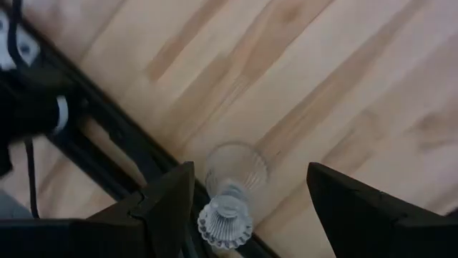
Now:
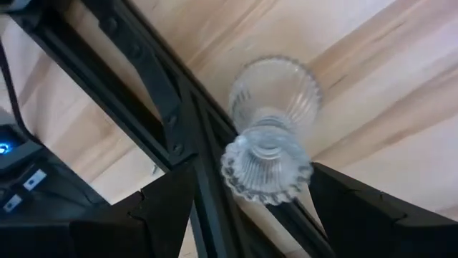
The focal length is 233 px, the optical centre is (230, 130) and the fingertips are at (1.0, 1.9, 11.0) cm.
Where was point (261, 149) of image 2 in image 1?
[224, 210]
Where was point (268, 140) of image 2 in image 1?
[227, 205]
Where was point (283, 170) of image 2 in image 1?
[239, 223]
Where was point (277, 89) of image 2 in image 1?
[236, 166]
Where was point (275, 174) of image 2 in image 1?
[235, 227]
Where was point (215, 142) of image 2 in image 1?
[195, 207]
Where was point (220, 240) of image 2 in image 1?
out of view
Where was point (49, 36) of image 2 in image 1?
[71, 146]
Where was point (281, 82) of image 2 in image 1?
[238, 160]
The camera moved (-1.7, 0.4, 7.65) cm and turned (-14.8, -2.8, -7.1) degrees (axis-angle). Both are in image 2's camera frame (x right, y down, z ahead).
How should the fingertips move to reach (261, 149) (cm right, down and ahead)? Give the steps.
Match in image 1: (224, 210)
Lens distortion: small
Without the rotation = (224, 210) rotated by (14.8, 2.8, 7.1) degrees = (230, 146)
Parallax in x = 230 - 261 = -31 px
Pixels from centre = 230 - 230 = 0 px
Depth = (focal length * move right - pixels from centre * move ahead) / parallax = (233 * (-1.7) - 0 * 7.65) / (-31) = (-396.1 - 0) / (-31) = -396.1 / (-31) = 12.8 cm
Right of the camera = (x - centre x) * depth / focal length = (261 - 230) * 12.8 / 233 = 1.7 cm
Down from the camera = (y - centre y) * depth / focal length = (149 - 130) * 12.8 / 233 = 1.0 cm
From the fingertips = (right, down, depth) - fingertips = (1.7, 1.0, 12.8) - (1.0, 1.9, 11.0) = (0.7, -0.9, 1.8) cm
Would closing now pinch that exact spot? no
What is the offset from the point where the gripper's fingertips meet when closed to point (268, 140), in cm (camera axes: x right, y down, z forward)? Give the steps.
Match in image 1: (227, 205)
Lens distortion: small
Without the rotation = (227, 205) rotated by (14.8, 2.8, 7.1) degrees = (233, 142)
Parallax in x = 233 - 268 = -35 px
Pixels from centre = 233 - 230 = 3 px
Depth = (focal length * move right - pixels from centre * move ahead) / parallax = (233 * (-1.7) - 3 * 7.65) / (-35) = (-396.1 - 22.95) / (-35) = -419.05 / (-35) = 12.0 cm
Right of the camera = (x - centre x) * depth / focal length = (268 - 230) * 12.0 / 233 = 2.0 cm
Down from the camera = (y - centre y) * depth / focal length = (140 - 130) * 12.0 / 233 = 0.5 cm
From the fingertips = (right, down, depth) - fingertips = (2.0, 0.5, 12.0) - (1.0, 1.9, 11.0) = (1.0, -1.4, 1.0) cm
Would closing now pinch that exact spot? maybe
